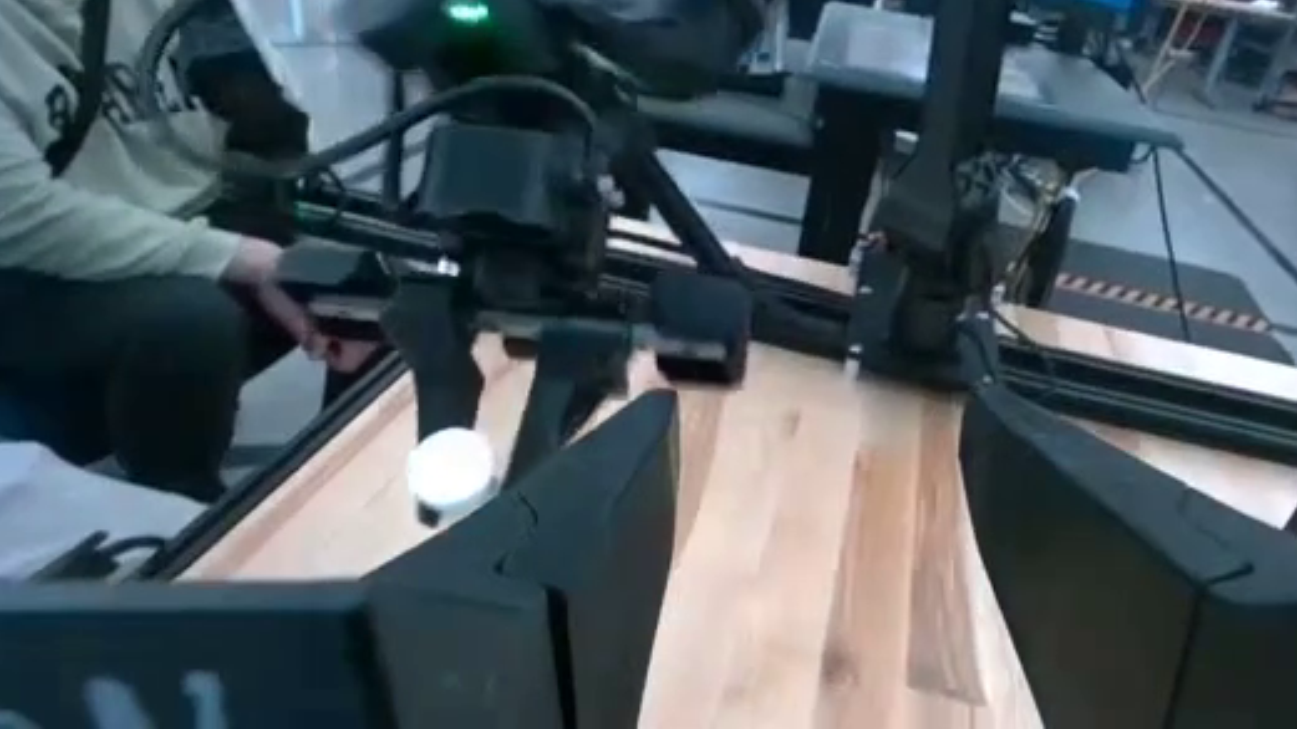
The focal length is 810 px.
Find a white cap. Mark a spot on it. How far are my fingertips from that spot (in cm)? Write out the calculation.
Where the fingertips would meet: at (826, 420), depth ~ 10.9 cm
White cap: at (451, 481), depth ~ 26.4 cm
Forward = object depth - fingertip depth = 26.4 - 10.9 = 15.5 cm
Right of the fingertips ~ -10.8 cm
Down from the fingertips ~ 4.7 cm
Total distance = sqrt(forward**2 + right**2 + down**2) = sqrt(15.5**2 + (-10.8)**2 + 4.7**2) = 19.5 cm
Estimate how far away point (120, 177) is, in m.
0.968
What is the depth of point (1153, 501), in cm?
7.1
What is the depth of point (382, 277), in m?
0.325
